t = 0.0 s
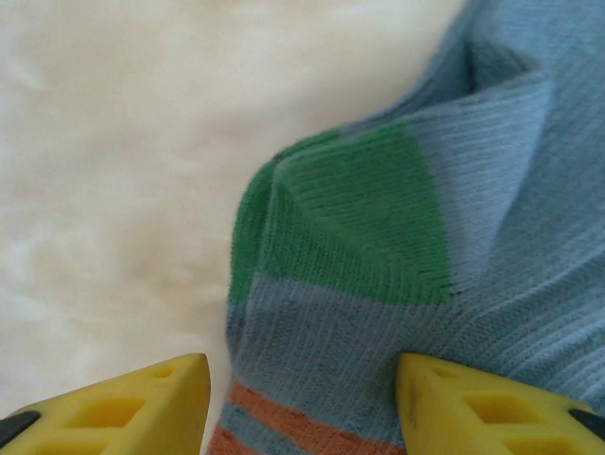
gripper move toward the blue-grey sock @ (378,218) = Right by 1.5 centimeters, up by 4.1 centimeters and forward by 0.4 centimeters
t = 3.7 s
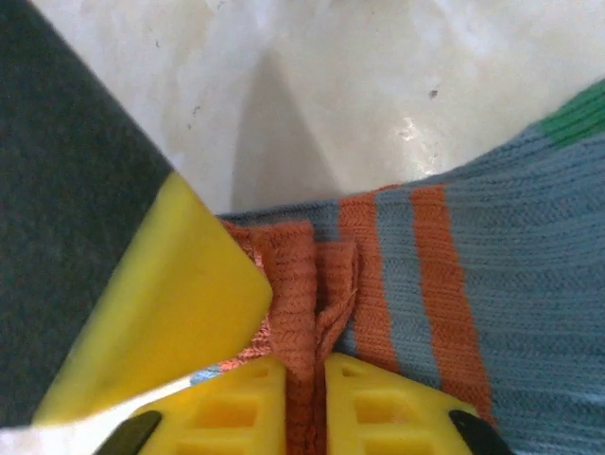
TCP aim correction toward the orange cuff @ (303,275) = Left by 0.1 centimeters and up by 2.5 centimeters
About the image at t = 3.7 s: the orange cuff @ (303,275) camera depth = 8.8 centimeters
